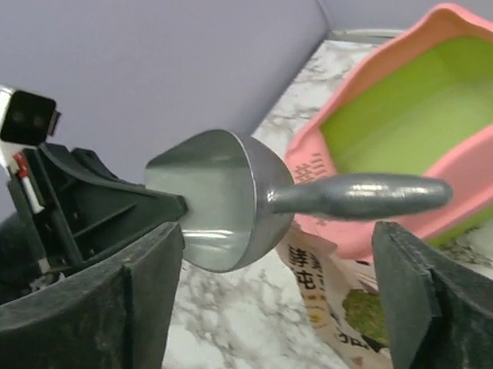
Operator: The handle at pixel [346, 196] or the grey metal scoop at pixel [240, 191]: which one is farther away from the camera?
Robot: Given the handle at pixel [346, 196] and the grey metal scoop at pixel [240, 191], the farther one from the lens is the grey metal scoop.
Operator: To pick up the handle at pixel [346, 196], how wide is it across in millimetres?
Robot: For the handle at pixel [346, 196], the width is 19 millimetres.
Operator: Tell me the distance from the camera to the litter box at pixel [455, 104]. Report lengths in millimetres.
Robot: Looking through the camera, the litter box at pixel [455, 104] is about 670 millimetres away.
Operator: How distant is the handle at pixel [346, 196] from the litter box at pixel [455, 104] in millimetres?
Robot: Going straight from the litter box at pixel [455, 104] to the handle at pixel [346, 196] covers 551 millimetres.
